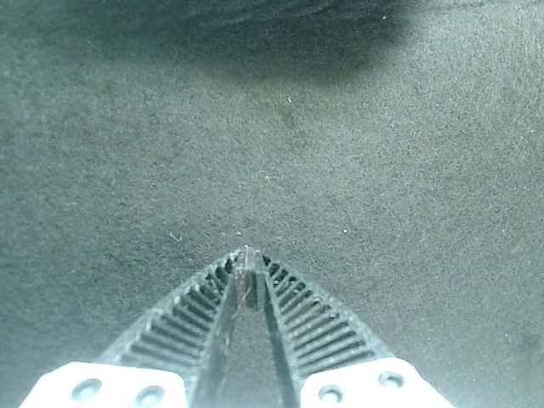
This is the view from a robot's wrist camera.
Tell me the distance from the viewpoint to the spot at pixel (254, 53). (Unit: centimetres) 17.9cm
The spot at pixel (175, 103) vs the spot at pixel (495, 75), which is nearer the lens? The spot at pixel (175, 103)
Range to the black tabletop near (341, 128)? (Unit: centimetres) 18.1cm
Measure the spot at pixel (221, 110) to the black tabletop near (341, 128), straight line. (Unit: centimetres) 5.6cm
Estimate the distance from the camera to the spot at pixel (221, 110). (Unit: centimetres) 16.9cm
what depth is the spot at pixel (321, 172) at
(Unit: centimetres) 17.3cm
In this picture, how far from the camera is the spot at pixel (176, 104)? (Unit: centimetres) 16.5cm
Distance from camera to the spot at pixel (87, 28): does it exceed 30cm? Nope
